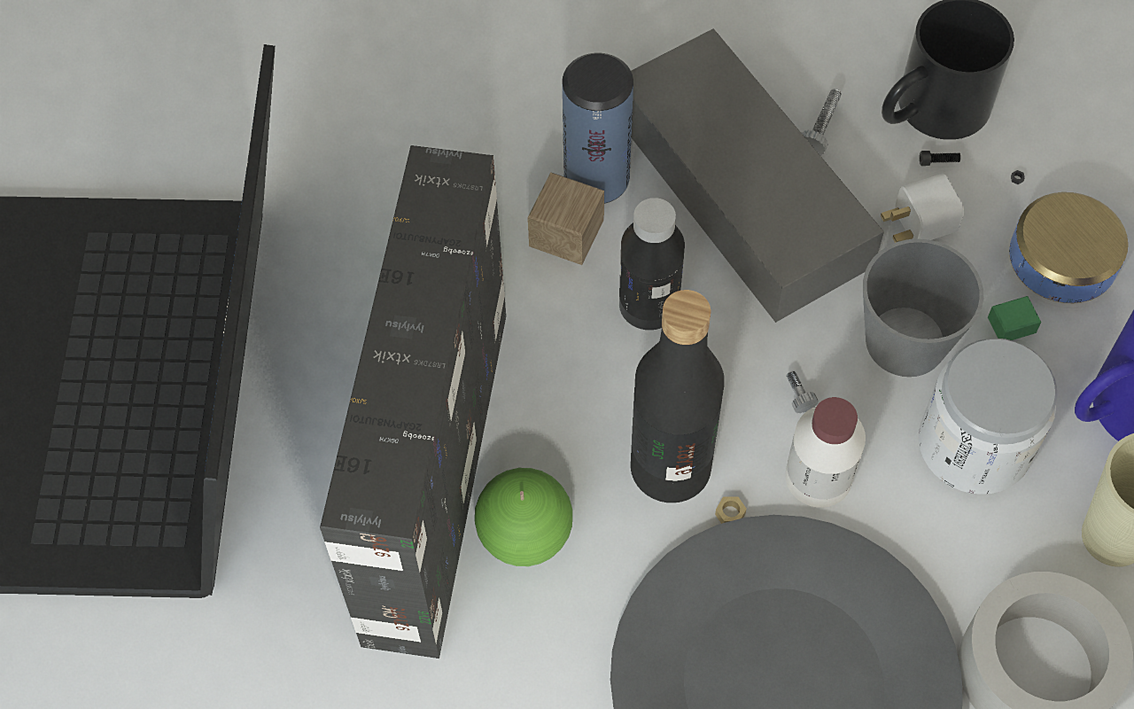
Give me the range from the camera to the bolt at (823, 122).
Depth: 4.7 feet.
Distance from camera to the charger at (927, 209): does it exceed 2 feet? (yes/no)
yes
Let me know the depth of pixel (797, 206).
I'd estimate 4.4 feet.
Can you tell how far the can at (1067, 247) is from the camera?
4.4 feet or so.
